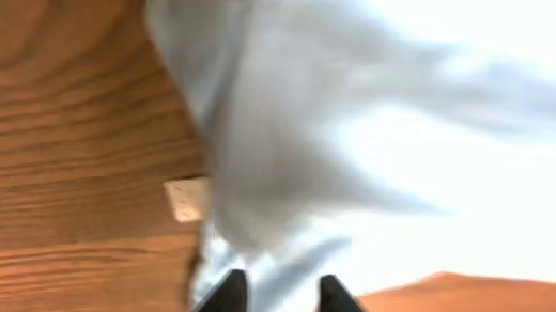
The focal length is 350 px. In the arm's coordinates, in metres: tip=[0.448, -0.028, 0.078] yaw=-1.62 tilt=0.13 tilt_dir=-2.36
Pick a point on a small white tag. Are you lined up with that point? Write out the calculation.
Small white tag: pixel (185, 199)
Going straight down, the gripper lands at: (266, 145)
Gap right in the image ~ -0.043 m
Gap up in the image ~ -0.030 m
Image right, in the arm's axes = (cos(yaw), sin(yaw)) = (cos(-1.62), sin(-1.62)) = (-0.049, -0.999)
Image up, in the arm's axes = (-sin(yaw), cos(yaw)) = (0.999, -0.049)
Move = gap right * image right + gap up * image up = -0.043 * (-0.049, -0.999) + (-0.030) * (0.999, -0.049) = (-0.028, 0.044) m
New position = tip + move = (0.448, -0.028) + (-0.028, 0.044) = (0.420, 0.016) m
Length of the move = sqrt((-0.028)**2 + 0.044**2) = 0.052 m
Lined up (within 0.02 m)? 0.052 >= 0.02, so no
